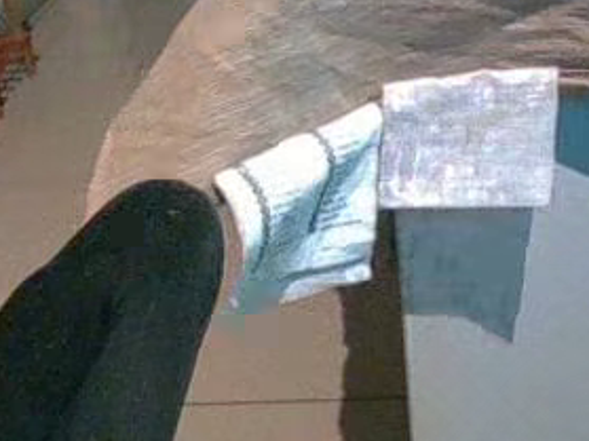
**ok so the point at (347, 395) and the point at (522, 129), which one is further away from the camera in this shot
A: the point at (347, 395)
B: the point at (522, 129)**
A

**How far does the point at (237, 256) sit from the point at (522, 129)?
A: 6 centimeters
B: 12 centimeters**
B

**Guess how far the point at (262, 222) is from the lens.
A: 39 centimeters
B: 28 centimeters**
B

